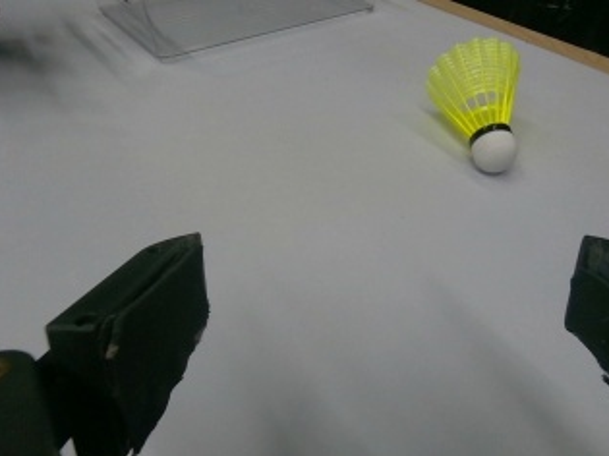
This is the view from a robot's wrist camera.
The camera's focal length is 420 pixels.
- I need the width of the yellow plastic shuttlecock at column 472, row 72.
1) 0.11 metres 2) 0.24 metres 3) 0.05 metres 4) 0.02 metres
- 3)
